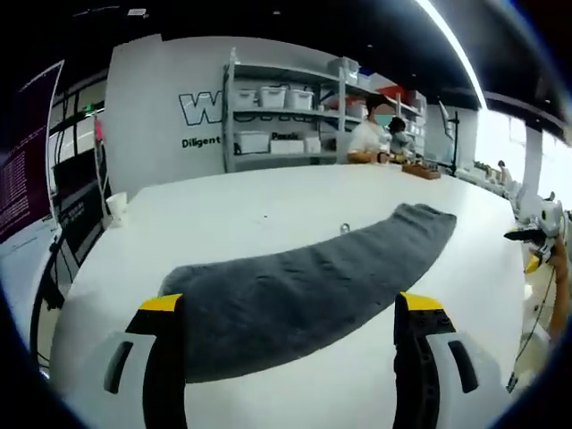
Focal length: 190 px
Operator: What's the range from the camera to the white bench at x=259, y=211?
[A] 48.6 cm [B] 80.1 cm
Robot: A
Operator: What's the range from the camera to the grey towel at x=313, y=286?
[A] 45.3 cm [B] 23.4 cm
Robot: B
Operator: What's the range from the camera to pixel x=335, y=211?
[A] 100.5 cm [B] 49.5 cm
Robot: B
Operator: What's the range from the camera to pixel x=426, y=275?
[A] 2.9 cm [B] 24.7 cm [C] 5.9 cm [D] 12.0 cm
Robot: B
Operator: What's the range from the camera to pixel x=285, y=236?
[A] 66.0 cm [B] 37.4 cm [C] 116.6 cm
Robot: B
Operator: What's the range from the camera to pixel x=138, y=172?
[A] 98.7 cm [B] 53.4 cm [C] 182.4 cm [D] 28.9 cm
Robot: C
